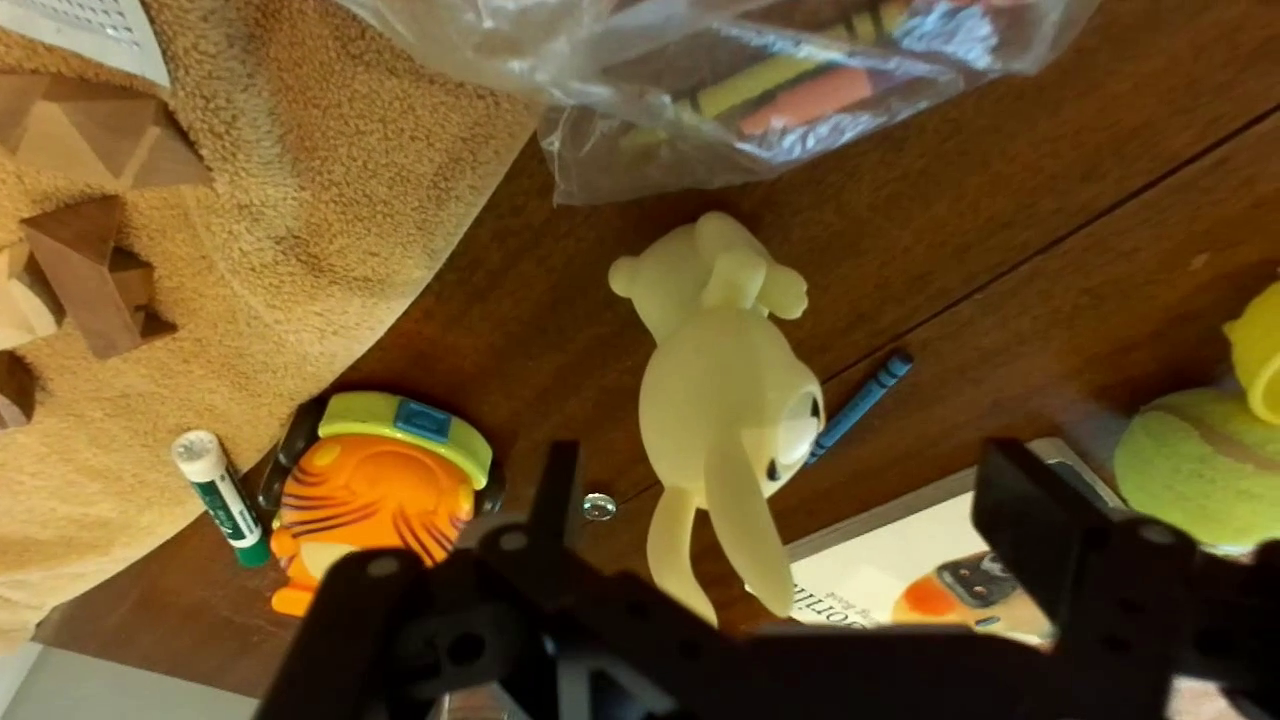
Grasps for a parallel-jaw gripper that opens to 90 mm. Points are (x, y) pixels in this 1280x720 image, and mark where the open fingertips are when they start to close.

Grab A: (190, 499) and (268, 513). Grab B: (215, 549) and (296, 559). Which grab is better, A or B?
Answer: A

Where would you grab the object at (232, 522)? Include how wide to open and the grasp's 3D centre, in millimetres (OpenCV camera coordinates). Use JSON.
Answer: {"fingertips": [[193, 498], [264, 505]], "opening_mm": 35, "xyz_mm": [-207, 68, 365]}

